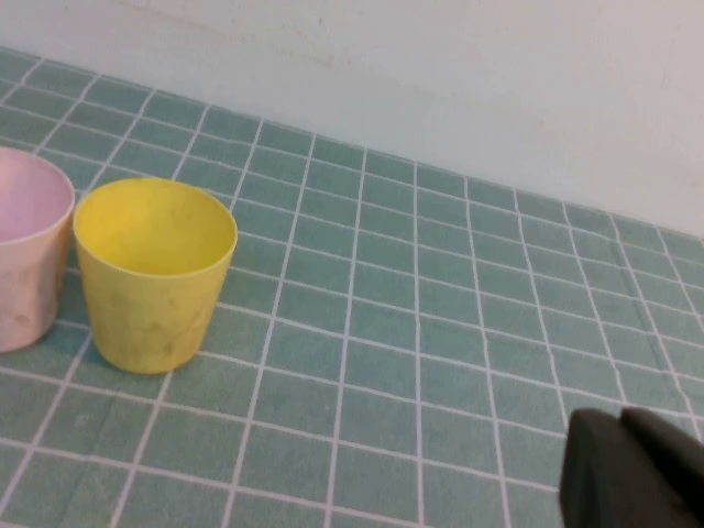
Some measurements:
For someone behind the camera facing the same way, is the yellow cup seen at (155, 239) on their left-hand side?
Answer:
Yes.
Which one, the yellow cup seen at (155, 239) or the pink cup seen at (35, 189), is not the rightmost of the two?
Answer:
The pink cup.
What sign is the pink cup seen at (35, 189)'s horizontal offset from centre if rightward counts as positive, positive or negative?
Answer:
Negative.
